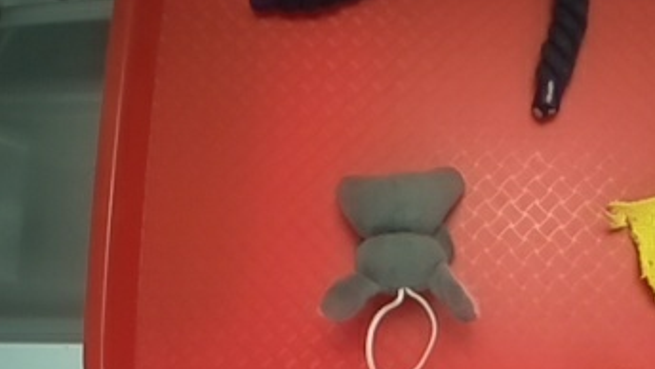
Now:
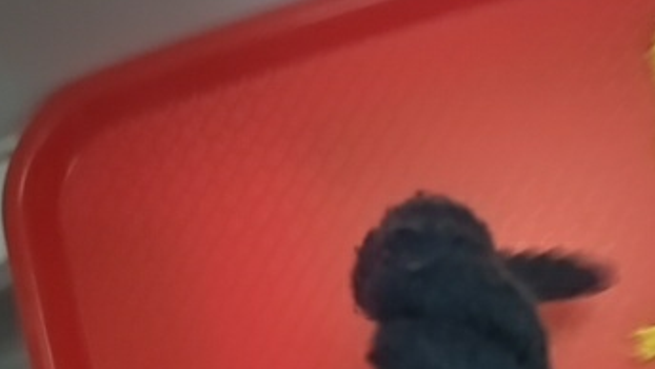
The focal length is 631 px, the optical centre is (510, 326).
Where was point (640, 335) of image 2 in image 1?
[612, 207]
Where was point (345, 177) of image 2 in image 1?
[411, 12]
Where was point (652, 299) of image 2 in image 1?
[631, 185]
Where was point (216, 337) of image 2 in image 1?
[262, 105]
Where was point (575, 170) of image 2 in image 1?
[601, 64]
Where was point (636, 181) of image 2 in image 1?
[648, 88]
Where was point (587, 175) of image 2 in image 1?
[609, 71]
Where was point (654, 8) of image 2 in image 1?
out of view
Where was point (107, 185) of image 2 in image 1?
out of view
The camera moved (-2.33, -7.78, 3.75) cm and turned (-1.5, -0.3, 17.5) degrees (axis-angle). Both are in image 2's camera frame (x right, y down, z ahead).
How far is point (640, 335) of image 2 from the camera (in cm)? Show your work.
In image 1: (612, 207)
Lens distortion: small
Without the rotation = (612, 207) rotated by (1.5, 0.3, -17.5) degrees = (573, 164)
Disparity in y = 164 - 335 = -171 px
Pixels from centre = 164 - 326 = -162 px
Depth = (focal length · move down - pixels from centre · move ahead) / disparity = (631 · (-7.78) - (-162) · 3.75) / (-171) = (-4909.18 - (-607.5)) / (-171) = -4301.68 / (-171) = 25.2 cm
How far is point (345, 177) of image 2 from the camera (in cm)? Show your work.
In image 1: (411, 12)
Lens distortion: too large to triangulate
Estimated depth ≈ 26.0 cm
